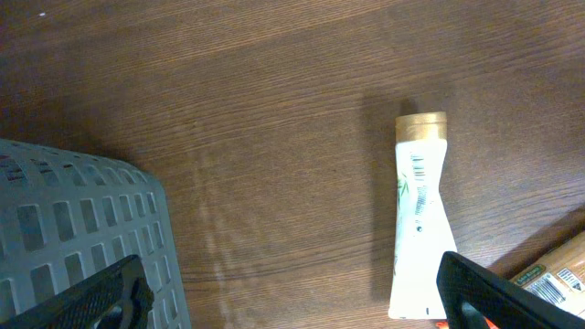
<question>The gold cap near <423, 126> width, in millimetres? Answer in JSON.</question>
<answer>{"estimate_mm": 26}</answer>
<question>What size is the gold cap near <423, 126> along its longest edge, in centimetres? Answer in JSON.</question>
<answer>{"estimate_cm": 4.6}</answer>
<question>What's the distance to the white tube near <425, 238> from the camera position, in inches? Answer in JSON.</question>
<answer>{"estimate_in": 11.7}</answer>
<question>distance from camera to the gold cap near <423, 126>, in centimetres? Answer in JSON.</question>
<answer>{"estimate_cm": 29.1}</answer>
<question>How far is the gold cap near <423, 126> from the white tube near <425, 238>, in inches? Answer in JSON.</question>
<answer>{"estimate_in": 4.4}</answer>
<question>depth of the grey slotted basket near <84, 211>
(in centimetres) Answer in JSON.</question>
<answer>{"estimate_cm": 21.5}</answer>
